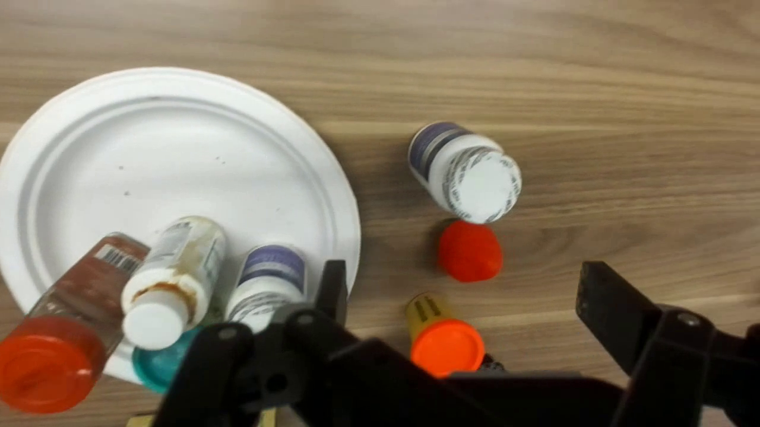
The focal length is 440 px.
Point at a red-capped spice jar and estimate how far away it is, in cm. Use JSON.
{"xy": [56, 349], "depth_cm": 19.4}
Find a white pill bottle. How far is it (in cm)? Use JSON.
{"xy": [465, 171], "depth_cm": 22.3}
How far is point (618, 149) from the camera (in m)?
0.33
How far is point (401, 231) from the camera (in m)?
0.32
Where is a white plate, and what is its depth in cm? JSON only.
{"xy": [159, 144], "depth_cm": 27.0}
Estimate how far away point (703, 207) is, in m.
0.36
